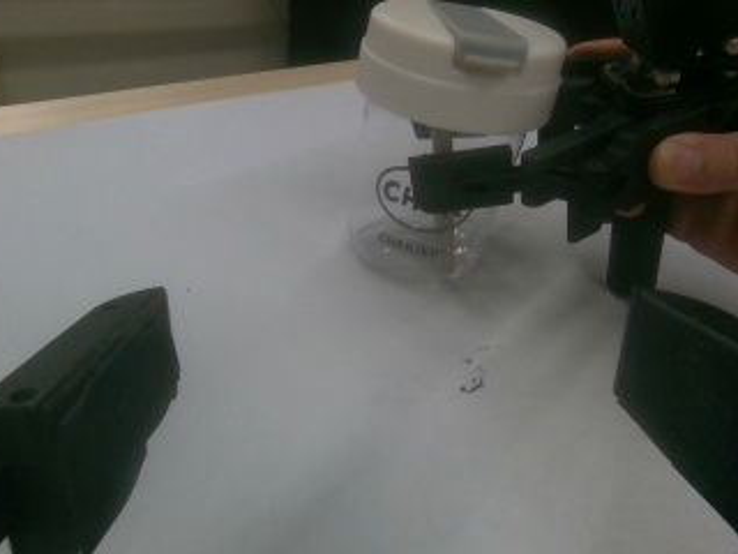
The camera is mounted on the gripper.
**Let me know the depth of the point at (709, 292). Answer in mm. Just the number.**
290

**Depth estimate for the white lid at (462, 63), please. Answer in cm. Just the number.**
17.3

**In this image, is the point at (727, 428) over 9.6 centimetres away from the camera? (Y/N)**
N.

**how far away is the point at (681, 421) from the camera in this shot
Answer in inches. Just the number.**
3.2

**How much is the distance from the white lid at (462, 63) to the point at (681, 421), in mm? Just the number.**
134

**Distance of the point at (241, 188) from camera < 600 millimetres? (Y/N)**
Y.

